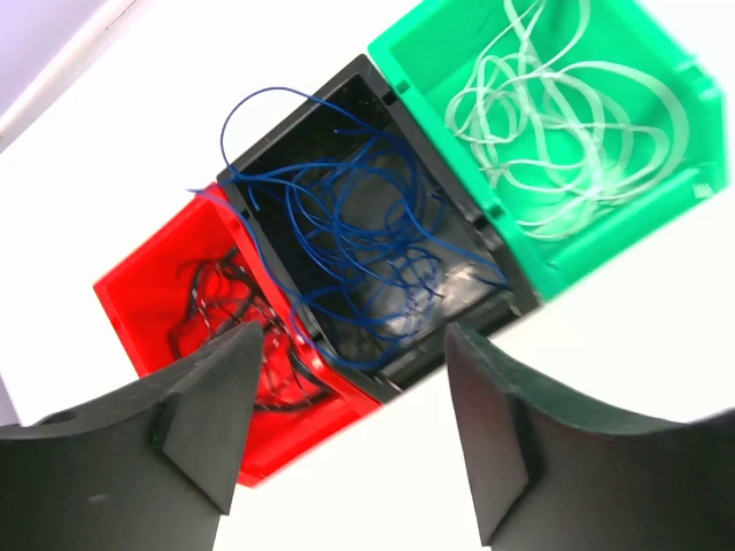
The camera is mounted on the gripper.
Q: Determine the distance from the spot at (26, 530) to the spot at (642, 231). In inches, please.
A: It's about 11.1 in.
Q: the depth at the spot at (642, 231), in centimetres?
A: Looks like 25.1 cm.
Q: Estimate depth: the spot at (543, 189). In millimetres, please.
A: About 282 mm from the camera.
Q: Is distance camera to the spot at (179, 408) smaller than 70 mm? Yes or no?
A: no
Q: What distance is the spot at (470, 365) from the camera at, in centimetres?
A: I'd say 12.4 cm.
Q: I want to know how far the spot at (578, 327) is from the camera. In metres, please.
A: The camera is 0.292 m from the spot at (578, 327).
